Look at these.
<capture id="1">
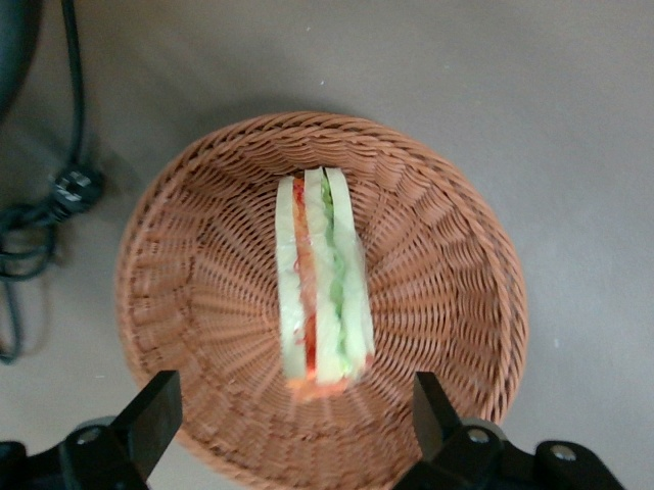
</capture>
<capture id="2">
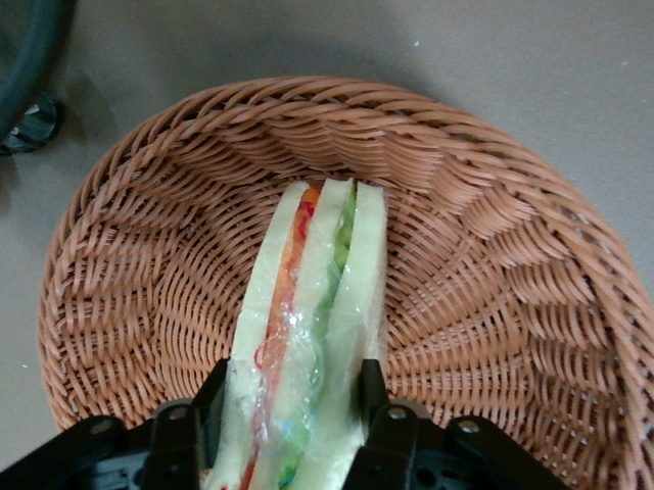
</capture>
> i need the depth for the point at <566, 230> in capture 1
28.9 cm from the camera.
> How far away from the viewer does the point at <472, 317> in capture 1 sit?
28.5 cm or so.
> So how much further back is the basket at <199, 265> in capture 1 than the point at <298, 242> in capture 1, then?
Just about 8.1 cm.
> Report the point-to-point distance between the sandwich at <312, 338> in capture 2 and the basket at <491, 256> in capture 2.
Around 9.9 cm, point to point.
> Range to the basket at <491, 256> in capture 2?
18.8 cm from the camera.
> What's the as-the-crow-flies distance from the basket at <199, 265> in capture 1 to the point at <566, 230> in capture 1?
My estimate is 28.4 cm.
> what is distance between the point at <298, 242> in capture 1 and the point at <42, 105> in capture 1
26.5 cm or so.
